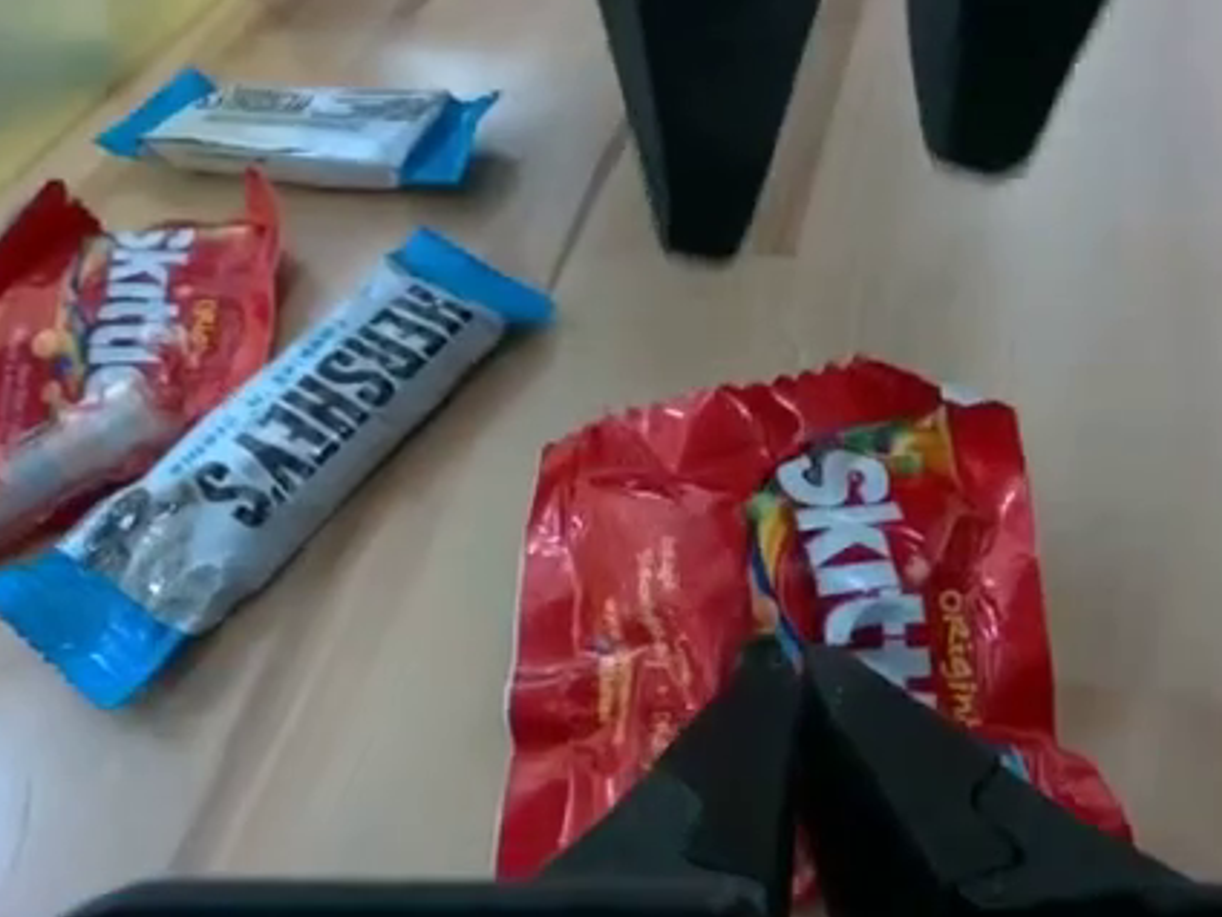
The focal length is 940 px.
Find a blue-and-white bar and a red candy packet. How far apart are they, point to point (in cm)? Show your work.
Blue-and-white bar: pixel (257, 428), depth: about 14.5 cm
Red candy packet: pixel (765, 618), depth: about 11.1 cm
Gap in the image plane: about 8.2 cm
Depth gap = 14.5 - 11.1 = 3.4 cm
Total distance = sqrt(gap in the image plane^2 + depth gap^2) = sqrt(8.2^2 + 3.4^2) = 8.9 cm
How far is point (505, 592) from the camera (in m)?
0.135
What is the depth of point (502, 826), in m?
0.109
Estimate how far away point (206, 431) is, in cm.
14.7
